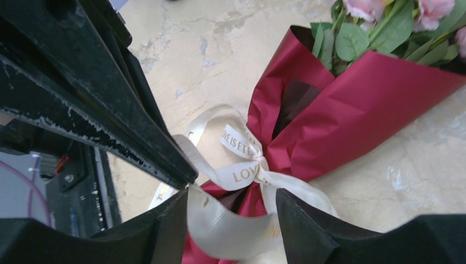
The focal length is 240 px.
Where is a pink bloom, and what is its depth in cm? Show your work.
Position in the image: (364, 13)
Edge pixels: (347, 11), (383, 11)
Size in the image = 383 - 347 = 36 px
True size: about 3.5 cm
Distance = focal length * true size / size in the image = 240 * 3.5 / 36 = 23.3 cm
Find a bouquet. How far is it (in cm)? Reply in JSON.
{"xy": [363, 70], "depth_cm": 19.4}
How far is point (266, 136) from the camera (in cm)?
25.5
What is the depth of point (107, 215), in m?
0.398
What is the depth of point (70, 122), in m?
0.079
